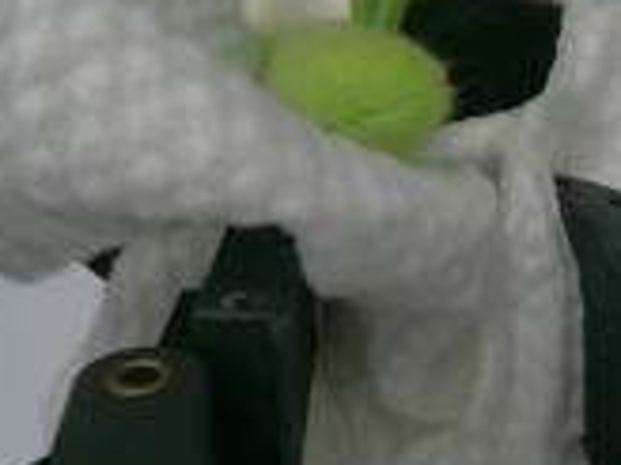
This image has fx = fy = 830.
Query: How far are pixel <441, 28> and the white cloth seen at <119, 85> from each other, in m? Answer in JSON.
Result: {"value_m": 0.064}
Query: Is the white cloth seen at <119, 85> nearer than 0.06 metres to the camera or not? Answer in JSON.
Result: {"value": false}
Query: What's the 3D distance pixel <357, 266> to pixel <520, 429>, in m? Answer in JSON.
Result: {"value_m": 0.024}
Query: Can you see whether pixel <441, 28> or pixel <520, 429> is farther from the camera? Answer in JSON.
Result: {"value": "pixel <441, 28>"}
